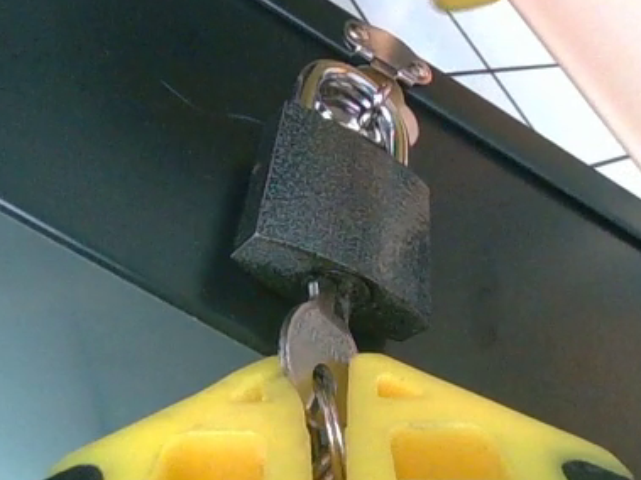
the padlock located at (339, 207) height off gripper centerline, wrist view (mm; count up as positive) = 17
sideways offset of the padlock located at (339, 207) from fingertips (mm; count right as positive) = 2
